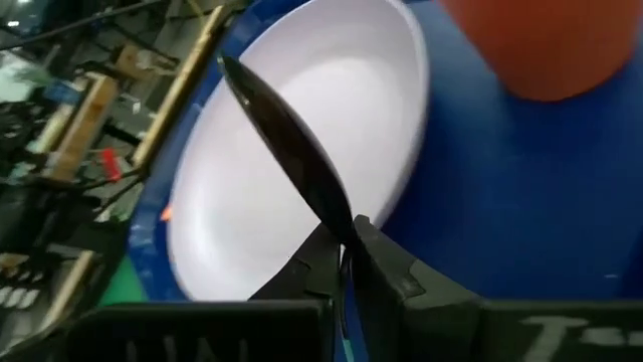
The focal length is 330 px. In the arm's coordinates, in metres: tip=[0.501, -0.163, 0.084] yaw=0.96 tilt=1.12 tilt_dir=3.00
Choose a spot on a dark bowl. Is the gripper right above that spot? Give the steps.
Dark bowl: at (325, 217)
Going straight down, the gripper lands at: (452, 282)
Gap right in the picture ≈ 0.010 m, ignoring height (the point only appears left of the landing spot because of the viewpoint)
Gap up in the picture ≈ -0.005 m, ignoring height (the point only appears above the landing spot because of the viewpoint)
Picture right, in the arm's axes = (cos(yaw), sin(yaw)) = (cos(0.96), sin(0.96)) = (0.574, 0.819)
Picture up, in the arm's axes = (-sin(yaw), cos(yaw)) = (-0.819, 0.574)
Move = gap right × picture right + gap up × picture up = 0.010 × (0.574, 0.819) + (-0.005) × (-0.819, 0.574) = (0.010, 0.005) m
Goal = tip + move = (0.501, -0.163) + (0.010, 0.005) = (0.511, -0.158) m
Distance to move = √(0.010² + 0.005²) = 0.011 m
Lined up (within 0.02 m)? 0.011 < 0.02, so yes
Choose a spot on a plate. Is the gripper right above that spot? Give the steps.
Plate: at (352, 111)
Going straight down, the gripper lands at: (452, 282)
Gap right in the picture ≈ -0.046 m
Gap up in the picture ≈ 0.136 m
Picture right, in the arm's axes = (cos(yaw), sin(yaw)) = (cos(0.96), sin(0.96)) = (0.574, 0.819)
Picture up, in the arm's axes = (-sin(yaw), cos(yaw)) = (-0.819, 0.574)
Move = gap right × picture right + gap up × picture up = -0.046 × (0.574, 0.819) + 0.136 × (-0.819, 0.574) = (-0.138, 0.040) m
Goal = tip + move = (0.501, -0.163) + (-0.138, 0.040) = (0.363, -0.123) m
Distance to move = √((-0.138)² + 0.040²) = 0.144 m
Lined up (within 0.02 m)? 0.144 ≥ 0.02, so no
